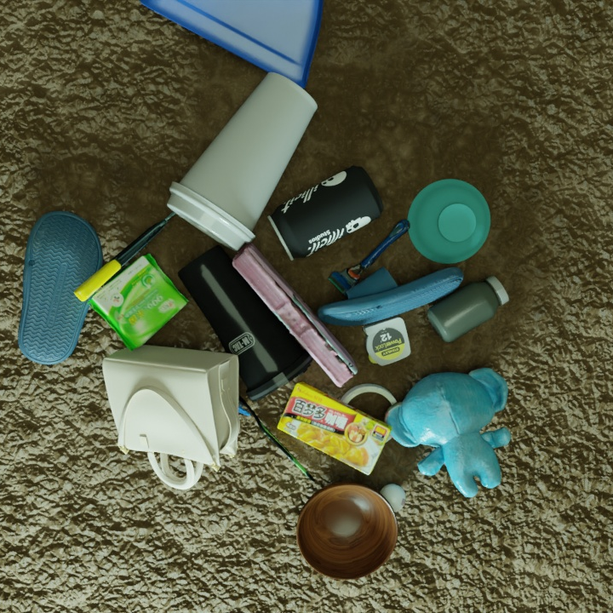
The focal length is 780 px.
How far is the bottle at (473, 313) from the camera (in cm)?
112.1
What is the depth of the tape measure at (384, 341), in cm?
114.3
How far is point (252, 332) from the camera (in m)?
1.036
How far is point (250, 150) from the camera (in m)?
0.981
